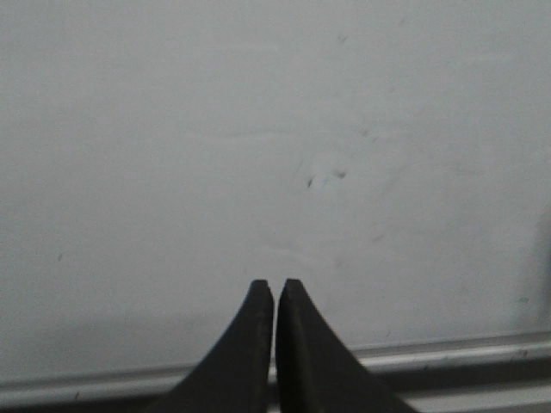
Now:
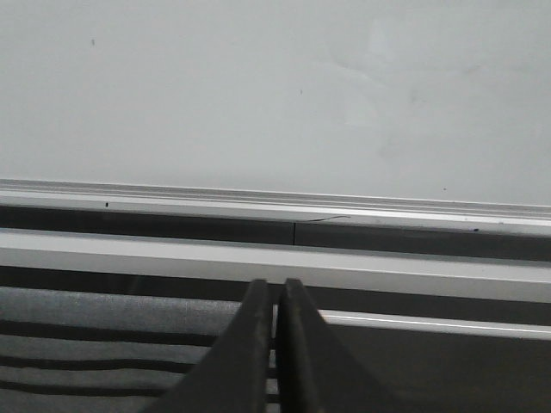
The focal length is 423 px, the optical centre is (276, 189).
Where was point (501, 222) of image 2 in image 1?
[446, 357]
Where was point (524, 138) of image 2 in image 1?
[441, 280]
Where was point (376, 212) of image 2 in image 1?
hidden
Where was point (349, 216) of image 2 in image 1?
hidden
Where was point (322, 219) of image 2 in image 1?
hidden
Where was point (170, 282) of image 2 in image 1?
out of view
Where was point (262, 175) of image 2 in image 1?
hidden
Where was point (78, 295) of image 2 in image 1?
out of view
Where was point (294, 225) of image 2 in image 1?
hidden
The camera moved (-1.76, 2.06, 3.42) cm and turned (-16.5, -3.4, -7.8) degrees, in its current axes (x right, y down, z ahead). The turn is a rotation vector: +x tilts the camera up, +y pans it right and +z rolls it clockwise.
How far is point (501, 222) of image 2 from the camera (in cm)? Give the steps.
In image 1: (446, 357)
Lens distortion: small
Without the rotation = (446, 357) rotated by (16.5, 3.4, 7.8) degrees = (447, 251)
Shift in x = 447 - 501 = -54 px
Pixels from centre = 447 - 276 = 171 px
Depth = (focal length × move right - pixels from centre × move ahead) / shift = (423 × (-1.76) - 171 × 3.42) / (-54) = (-744.48 - 584.82) / (-54) = -1329.3 / (-54) = 24.6 cm
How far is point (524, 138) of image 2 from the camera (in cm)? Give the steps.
In image 1: (441, 280)
Lens distortion: small
Without the rotation = (441, 280) rotated by (16.5, 3.4, 7.8) degrees = (460, 181)
Shift in x = 460 - 524 = -64 px
Pixels from centre = 460 - 276 = 184 px
Depth = (focal length × move right - pixels from centre × move ahead) / shift = (423 × (-1.76) - 184 × 3.42) / (-64) = (-744.48 - 629.28) / (-64) = -1373.76 / (-64) = 21.5 cm
